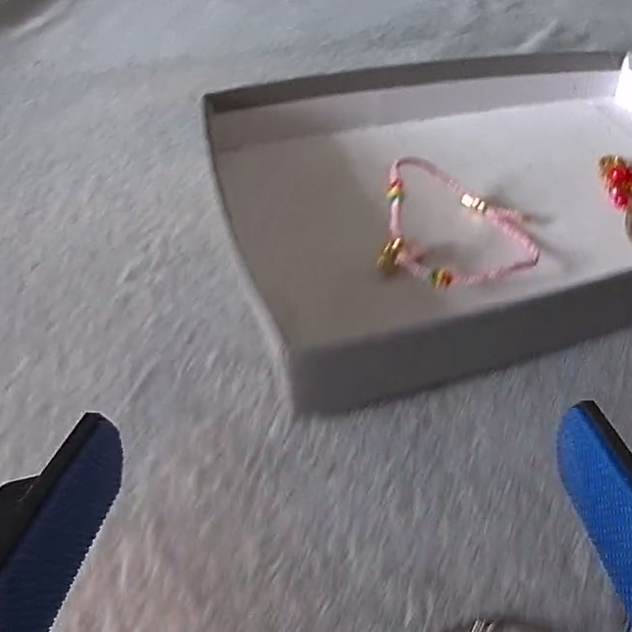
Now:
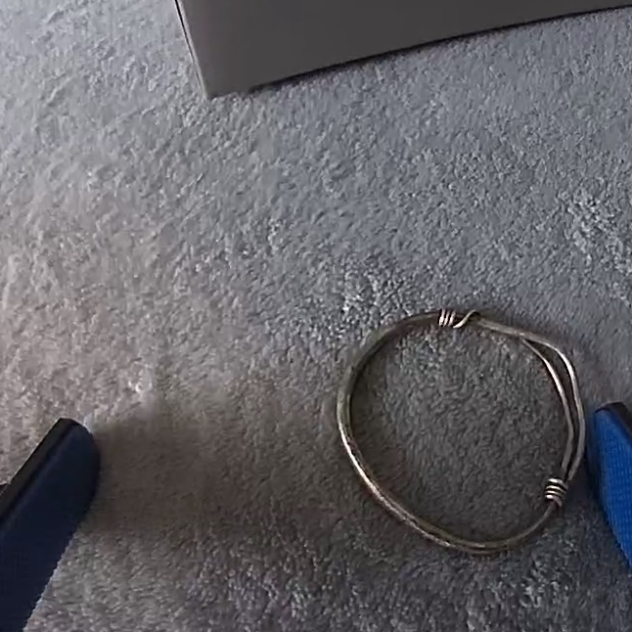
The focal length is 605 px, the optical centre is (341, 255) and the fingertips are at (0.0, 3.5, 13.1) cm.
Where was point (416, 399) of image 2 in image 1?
out of view
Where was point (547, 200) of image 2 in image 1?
[558, 530]
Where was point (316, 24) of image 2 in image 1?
[388, 374]
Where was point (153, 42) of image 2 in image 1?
[232, 334]
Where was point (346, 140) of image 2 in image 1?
[407, 472]
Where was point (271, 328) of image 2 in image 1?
[353, 629]
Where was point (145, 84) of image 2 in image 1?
[229, 383]
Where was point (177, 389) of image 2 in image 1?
out of view
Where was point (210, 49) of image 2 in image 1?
[301, 392]
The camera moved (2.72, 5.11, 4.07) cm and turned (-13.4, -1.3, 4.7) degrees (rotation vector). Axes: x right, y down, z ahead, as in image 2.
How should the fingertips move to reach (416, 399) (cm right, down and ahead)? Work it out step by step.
Same point in image 1: out of view, so can't triangulate
Estimated depth ≈ 10.8 cm
Right of the camera = (x − centre x) × depth / focal length = (416 − 341) × 10.8 / 605 = 1.3 cm
Down from the camera = (y − centre y) × depth / focal length = (399 − 255) × 10.8 / 605 = 2.6 cm
From the fingertips = (right, down, depth) − fingertips = (1.3, 2.6, 10.8) − (0.0, 3.5, 13.1) = (1.3, -0.9, -2.3) cm
Between the fingers? maybe
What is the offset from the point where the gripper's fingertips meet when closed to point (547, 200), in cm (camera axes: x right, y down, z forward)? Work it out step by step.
Same point in image 1: (558, 530)
Lens distortion: too large to triangulate
Estimated depth ≈ 13.4 cm
Right of the camera ≈ 4.8 cm
Down from the camera ≈ -1.3 cm
From the fingertips = (right, down, depth) − fingertips = (4.8, -1.3, 13.4) − (0.0, 3.5, 13.1) = (4.8, -4.8, 0.3) cm
Between the fingers? no
